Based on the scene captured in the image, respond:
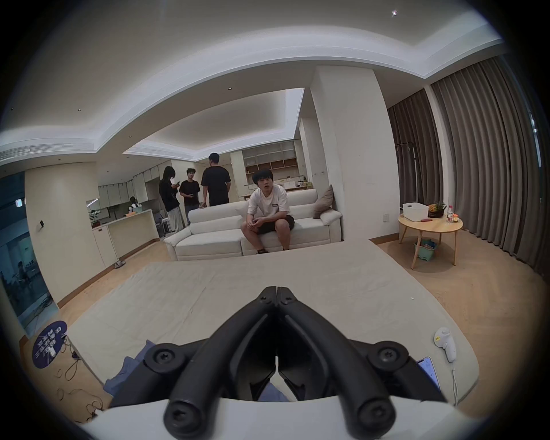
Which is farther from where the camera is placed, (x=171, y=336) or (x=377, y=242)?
(x=377, y=242)

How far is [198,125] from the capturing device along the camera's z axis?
10.590ft

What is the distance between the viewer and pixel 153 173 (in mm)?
4532

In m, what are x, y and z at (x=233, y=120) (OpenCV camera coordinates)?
(-1.021, -2.489, 3.495)

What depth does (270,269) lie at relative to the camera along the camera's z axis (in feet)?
3.11

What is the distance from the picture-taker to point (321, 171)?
3647 mm

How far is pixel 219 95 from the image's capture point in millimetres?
1789

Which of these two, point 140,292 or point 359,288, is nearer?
point 359,288

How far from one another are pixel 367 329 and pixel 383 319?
7.4 centimetres

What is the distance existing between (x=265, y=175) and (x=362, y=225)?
1313 millimetres

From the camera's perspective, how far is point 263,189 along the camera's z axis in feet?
5.89

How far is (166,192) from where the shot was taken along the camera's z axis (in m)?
2.57

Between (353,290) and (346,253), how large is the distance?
358mm

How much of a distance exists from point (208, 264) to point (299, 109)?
10.774ft

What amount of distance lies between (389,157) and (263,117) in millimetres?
3312

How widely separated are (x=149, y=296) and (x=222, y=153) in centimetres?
578.3

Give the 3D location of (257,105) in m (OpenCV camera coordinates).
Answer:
(-0.361, -2.478, 2.961)

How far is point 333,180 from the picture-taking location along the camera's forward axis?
206.4 cm

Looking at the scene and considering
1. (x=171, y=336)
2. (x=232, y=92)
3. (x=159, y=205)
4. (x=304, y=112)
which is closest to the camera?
(x=171, y=336)

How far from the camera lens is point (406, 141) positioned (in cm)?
243.4

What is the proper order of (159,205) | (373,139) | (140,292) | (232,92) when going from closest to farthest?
(140,292) < (373,139) < (232,92) < (159,205)

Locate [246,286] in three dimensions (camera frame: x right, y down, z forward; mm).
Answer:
(-149, 351, 809)

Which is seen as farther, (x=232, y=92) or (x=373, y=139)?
(x=232, y=92)
